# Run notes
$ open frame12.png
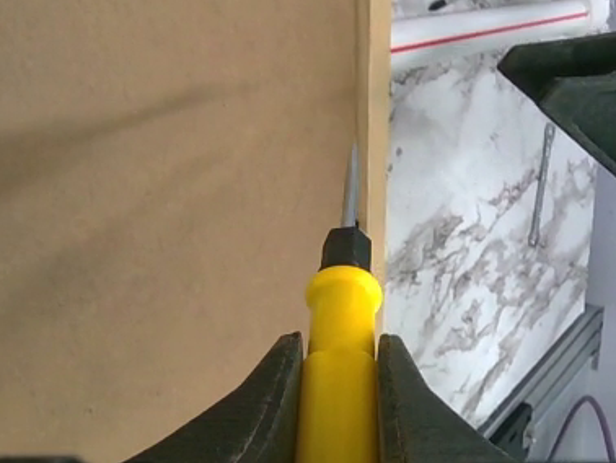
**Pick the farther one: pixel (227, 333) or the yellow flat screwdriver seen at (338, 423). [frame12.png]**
pixel (227, 333)

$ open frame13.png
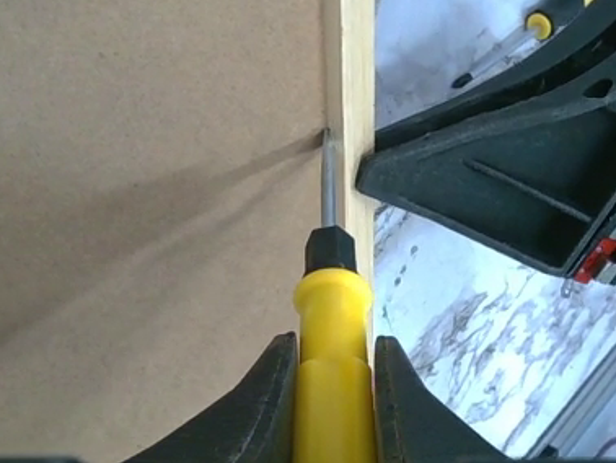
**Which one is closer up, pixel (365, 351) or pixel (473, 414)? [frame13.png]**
pixel (365, 351)

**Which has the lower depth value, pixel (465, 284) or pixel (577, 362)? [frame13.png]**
pixel (465, 284)

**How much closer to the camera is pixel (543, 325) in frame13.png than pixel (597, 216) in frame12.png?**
21.1 centimetres

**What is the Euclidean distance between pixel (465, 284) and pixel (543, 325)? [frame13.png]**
~15.3 centimetres

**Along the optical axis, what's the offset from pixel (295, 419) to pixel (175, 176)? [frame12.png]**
~11.0 centimetres

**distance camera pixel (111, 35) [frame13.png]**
~15.6 centimetres

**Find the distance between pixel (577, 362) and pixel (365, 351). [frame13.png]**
~53.0 centimetres

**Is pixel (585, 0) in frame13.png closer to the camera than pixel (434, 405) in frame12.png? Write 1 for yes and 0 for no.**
0

